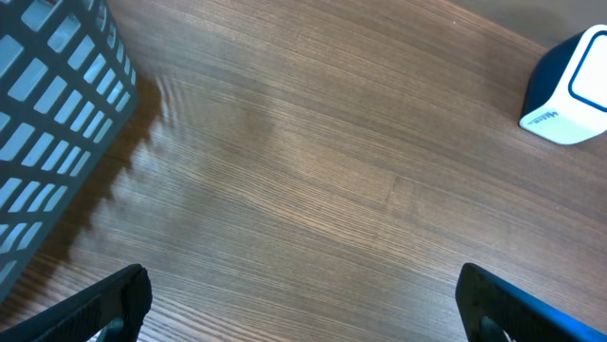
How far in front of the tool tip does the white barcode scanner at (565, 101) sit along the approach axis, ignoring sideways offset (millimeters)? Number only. 301
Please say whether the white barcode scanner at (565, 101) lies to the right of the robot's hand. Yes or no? Yes.
